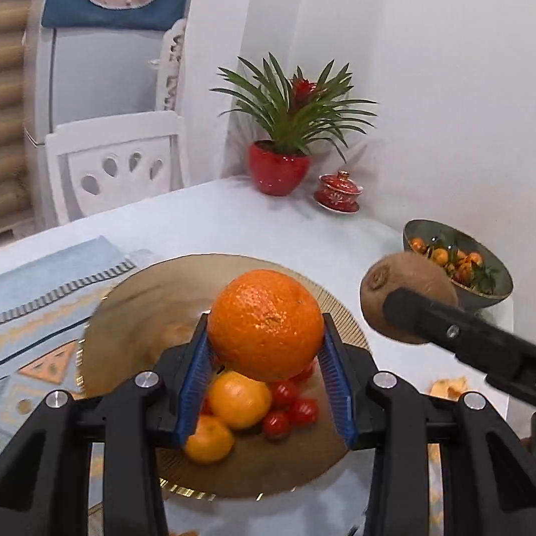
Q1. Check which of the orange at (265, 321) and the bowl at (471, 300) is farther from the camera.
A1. the bowl

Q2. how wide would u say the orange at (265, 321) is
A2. roughly 3.9 centimetres

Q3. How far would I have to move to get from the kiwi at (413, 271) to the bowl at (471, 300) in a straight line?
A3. roughly 40.0 centimetres

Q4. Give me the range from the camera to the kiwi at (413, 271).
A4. roughly 15.1 centimetres

